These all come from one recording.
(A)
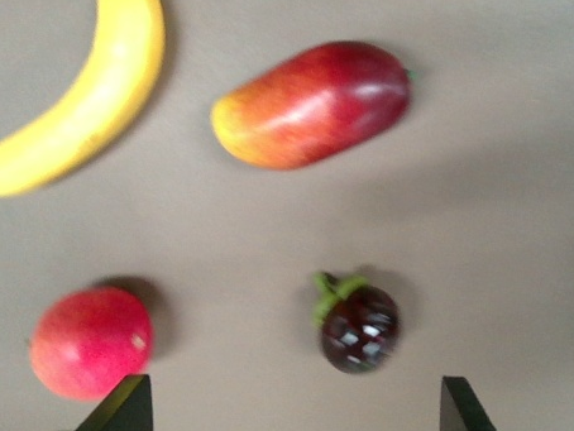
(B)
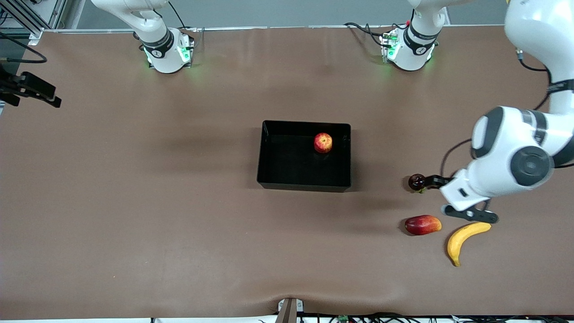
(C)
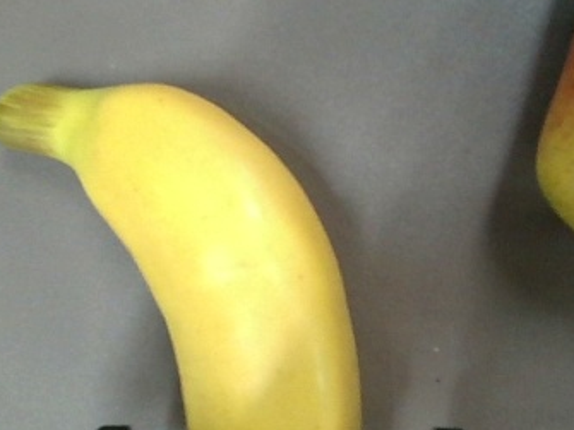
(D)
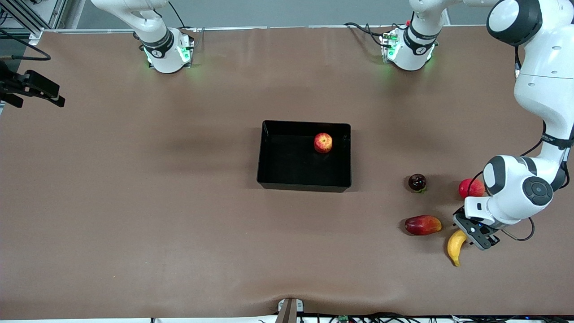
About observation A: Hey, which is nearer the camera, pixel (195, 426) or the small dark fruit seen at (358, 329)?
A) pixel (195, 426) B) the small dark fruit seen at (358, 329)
B) the small dark fruit seen at (358, 329)
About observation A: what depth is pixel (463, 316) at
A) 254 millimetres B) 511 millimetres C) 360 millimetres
C) 360 millimetres
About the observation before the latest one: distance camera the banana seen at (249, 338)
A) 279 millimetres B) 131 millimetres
B) 131 millimetres
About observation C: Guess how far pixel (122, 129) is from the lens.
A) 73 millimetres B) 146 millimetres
B) 146 millimetres
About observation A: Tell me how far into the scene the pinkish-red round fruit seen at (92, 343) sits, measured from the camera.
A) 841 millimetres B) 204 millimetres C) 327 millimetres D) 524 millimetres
C) 327 millimetres
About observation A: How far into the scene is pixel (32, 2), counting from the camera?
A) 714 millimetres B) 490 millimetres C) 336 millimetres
C) 336 millimetres
